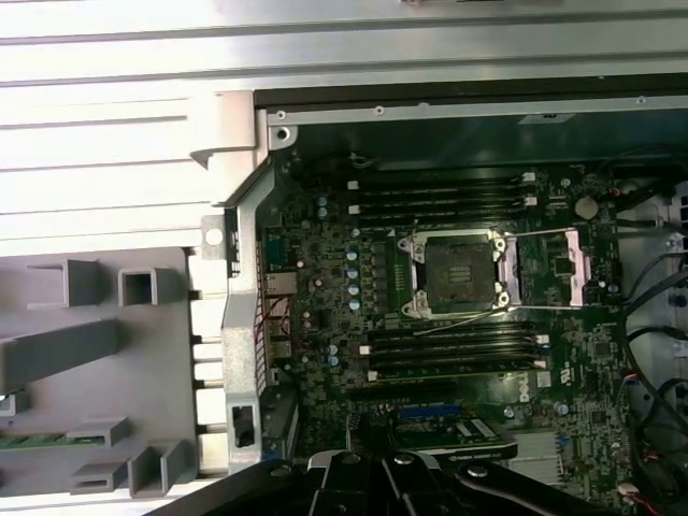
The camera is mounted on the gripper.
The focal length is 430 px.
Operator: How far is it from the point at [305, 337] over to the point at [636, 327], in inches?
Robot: roughly 11.7 inches
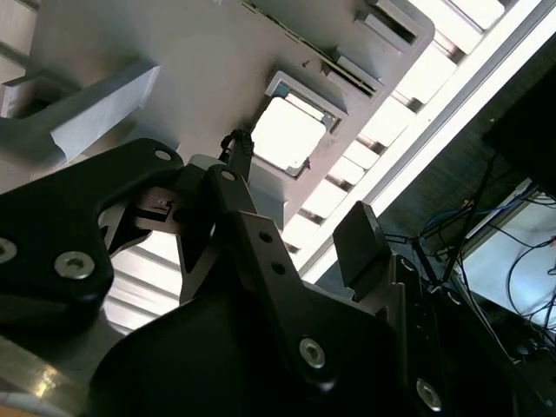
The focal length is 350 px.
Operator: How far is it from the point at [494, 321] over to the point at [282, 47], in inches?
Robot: roughly 72.2 inches
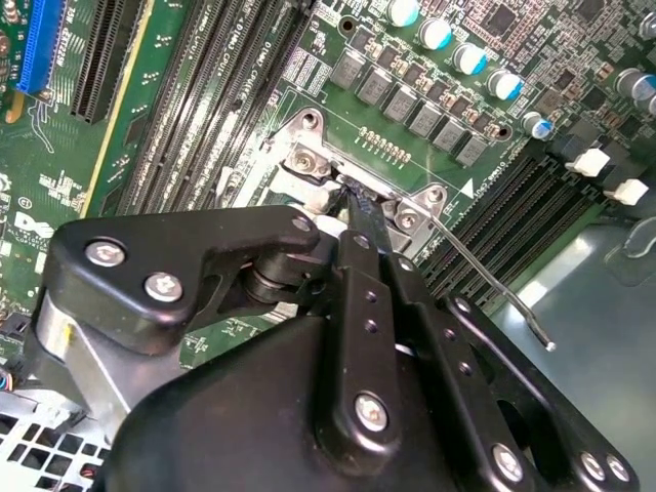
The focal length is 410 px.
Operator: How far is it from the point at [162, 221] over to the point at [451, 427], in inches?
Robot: roughly 2.8 inches
